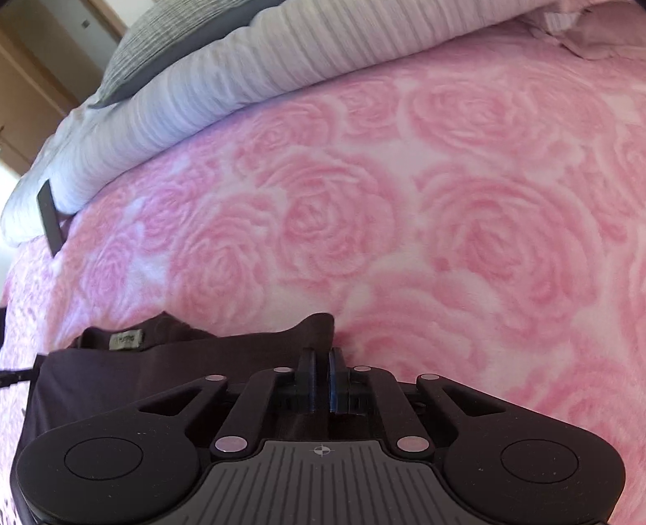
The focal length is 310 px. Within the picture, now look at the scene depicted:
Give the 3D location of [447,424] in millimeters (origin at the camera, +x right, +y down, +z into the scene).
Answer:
(31, 39, 64)

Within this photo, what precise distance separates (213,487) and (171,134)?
45.3 cm

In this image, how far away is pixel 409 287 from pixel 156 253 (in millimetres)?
256

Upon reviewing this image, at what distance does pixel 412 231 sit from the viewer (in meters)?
0.188

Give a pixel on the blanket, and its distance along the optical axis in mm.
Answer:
(405, 222), 193 mm

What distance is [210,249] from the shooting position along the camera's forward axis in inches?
10.12

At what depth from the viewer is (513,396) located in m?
0.123

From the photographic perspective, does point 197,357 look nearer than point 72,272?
Yes

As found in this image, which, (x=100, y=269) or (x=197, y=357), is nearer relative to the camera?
(x=197, y=357)

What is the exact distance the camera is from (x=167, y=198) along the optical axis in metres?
0.328

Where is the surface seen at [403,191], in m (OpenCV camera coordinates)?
(0.055, -0.049, 0.204)

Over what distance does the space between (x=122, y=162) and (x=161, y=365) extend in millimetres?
391

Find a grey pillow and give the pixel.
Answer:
(165, 48)

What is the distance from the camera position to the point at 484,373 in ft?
0.442

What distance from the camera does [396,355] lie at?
15.9 cm

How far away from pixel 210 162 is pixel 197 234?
3.81 inches

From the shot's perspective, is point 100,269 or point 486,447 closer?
point 486,447

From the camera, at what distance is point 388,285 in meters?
0.179

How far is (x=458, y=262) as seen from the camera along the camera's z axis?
0.167 m
